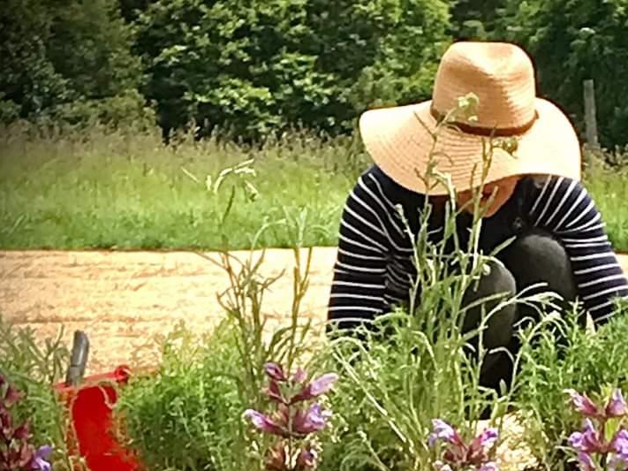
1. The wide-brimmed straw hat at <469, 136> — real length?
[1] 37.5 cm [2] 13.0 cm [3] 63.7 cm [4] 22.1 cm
[1]
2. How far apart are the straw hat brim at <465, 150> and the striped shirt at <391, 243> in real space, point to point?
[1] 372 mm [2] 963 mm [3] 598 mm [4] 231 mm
[4]
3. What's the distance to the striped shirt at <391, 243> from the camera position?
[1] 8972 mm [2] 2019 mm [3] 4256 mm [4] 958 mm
[3]
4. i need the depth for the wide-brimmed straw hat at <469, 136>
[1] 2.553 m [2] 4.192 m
[2]
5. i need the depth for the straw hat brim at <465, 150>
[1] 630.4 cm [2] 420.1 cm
[2]
